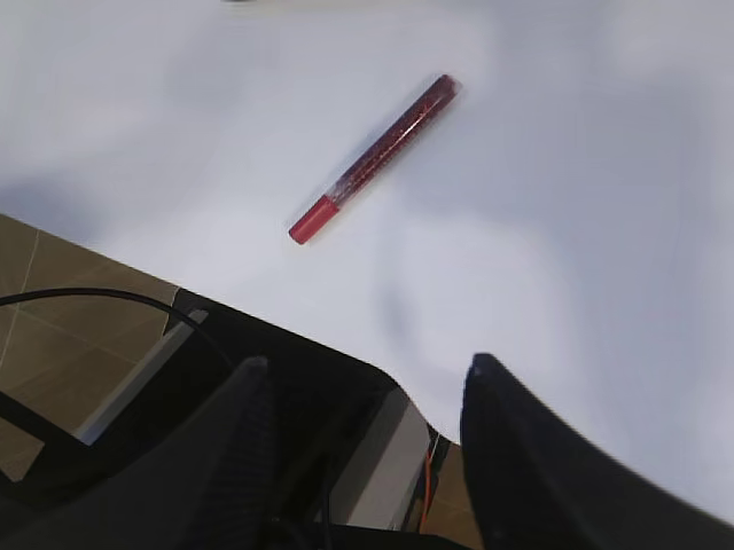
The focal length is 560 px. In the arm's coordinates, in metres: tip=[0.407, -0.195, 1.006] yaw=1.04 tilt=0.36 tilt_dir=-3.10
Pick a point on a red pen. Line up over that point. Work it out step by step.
Red pen: at (372, 157)
Where the gripper would land: (431, 251)
Offset right in the image ≈ -0.034 m
Offset up in the image ≈ 0.056 m
Image right, in the arm's axes = (cos(yaw), sin(yaw)) = (cos(1.04), sin(1.04)) = (0.506, 0.862)
Image up, in the arm's axes = (-sin(yaw), cos(yaw)) = (-0.862, 0.506)
Move = offset right × image right + offset up × image up = -0.034 × (0.506, 0.862) + 0.056 × (-0.862, 0.506) = (-0.065, -0.001) m
Goal = tip + move = (0.407, -0.195) + (-0.065, -0.001) = (0.342, -0.196) m
Distance to move = √((-0.065)² + (-0.001)²) = 0.065 m
Lined up before moving (within 0.02 m)? 0.065 ≥ 0.02, so no
